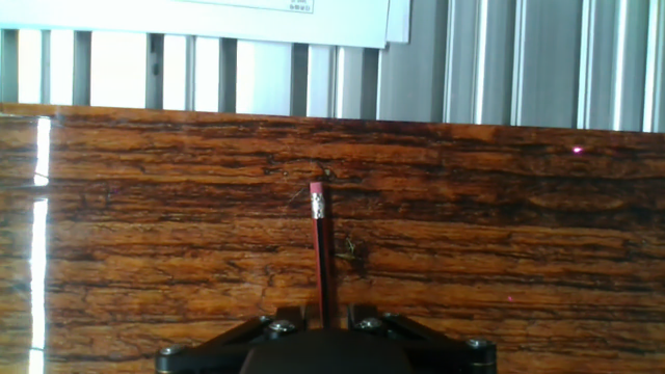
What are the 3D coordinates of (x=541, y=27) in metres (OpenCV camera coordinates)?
(0.116, -0.087, 0.266)

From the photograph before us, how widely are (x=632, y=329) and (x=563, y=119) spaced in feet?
0.418

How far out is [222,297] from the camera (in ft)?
0.866

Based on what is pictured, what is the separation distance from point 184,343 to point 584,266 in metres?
0.230

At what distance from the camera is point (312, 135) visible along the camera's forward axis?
26.2 centimetres

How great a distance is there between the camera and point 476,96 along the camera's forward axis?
266mm

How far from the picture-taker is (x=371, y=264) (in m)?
0.266

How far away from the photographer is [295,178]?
0.861 feet

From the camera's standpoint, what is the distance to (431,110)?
0.871 ft

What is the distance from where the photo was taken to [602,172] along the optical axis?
0.877 feet

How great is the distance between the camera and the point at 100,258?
261 millimetres

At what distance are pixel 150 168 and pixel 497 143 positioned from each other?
19.4 centimetres

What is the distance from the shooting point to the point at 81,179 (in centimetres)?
25.9

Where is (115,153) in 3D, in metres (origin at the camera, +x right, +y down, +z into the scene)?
(-0.121, -0.016, 0.259)

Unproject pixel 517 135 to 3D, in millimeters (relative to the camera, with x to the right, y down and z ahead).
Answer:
(103, -26, 265)

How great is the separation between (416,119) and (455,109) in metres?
0.023

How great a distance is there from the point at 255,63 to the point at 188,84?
0.039 metres

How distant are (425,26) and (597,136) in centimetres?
11.6
